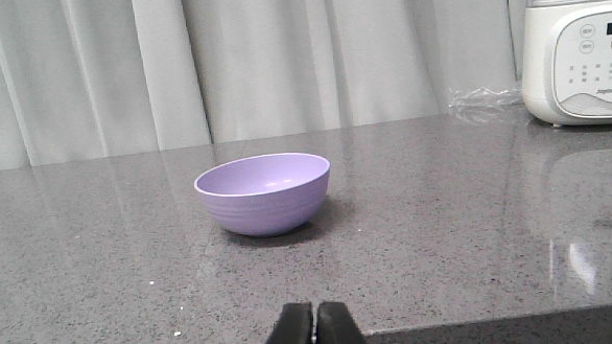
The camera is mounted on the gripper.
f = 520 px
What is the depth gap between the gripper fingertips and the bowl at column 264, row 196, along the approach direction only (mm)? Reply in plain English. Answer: Moving straight along its axis, the tool tip reaches the level of the bowl at column 264, row 196 after 326 mm.
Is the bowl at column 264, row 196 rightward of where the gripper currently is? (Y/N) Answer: N.
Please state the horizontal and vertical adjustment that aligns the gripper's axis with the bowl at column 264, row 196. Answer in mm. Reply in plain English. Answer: Aligning the claw with the bowl at column 264, row 196 in the gripper's own frame takes 42 mm to the left and 78 mm down.
